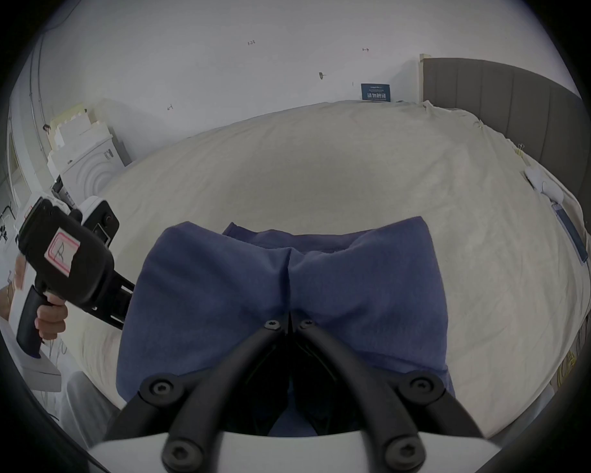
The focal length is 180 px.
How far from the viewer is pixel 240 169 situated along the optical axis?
1.005ft

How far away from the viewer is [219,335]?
11.8 cm

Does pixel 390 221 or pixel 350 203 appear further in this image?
pixel 350 203

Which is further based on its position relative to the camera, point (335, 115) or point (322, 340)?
point (335, 115)

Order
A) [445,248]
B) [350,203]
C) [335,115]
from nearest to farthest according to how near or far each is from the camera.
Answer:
[445,248] → [350,203] → [335,115]

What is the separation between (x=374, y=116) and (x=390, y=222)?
18.54 inches

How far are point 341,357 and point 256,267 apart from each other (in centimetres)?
9.0

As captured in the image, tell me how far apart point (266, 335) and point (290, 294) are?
1.81 inches

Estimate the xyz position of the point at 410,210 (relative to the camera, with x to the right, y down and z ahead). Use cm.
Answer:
(12.6, -2.8, 17.4)

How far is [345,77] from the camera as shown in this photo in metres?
0.732

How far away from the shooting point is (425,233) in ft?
0.408

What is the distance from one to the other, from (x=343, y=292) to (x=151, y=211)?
1.151ft

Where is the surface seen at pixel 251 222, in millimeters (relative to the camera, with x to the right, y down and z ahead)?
(-50, -15, 203)

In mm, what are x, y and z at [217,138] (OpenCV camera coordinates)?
(-281, -352, 559)

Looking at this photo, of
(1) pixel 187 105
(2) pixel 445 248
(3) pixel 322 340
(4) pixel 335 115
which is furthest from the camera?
(1) pixel 187 105

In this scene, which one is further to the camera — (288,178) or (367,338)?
(288,178)

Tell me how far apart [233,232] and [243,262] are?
0.062 metres

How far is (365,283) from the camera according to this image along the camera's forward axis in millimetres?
116

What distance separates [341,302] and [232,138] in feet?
1.879

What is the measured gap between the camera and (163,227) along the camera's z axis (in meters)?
0.230

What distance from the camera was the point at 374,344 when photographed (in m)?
0.098

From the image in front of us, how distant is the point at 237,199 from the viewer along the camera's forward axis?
0.787 ft

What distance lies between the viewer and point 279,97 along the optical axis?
843 mm
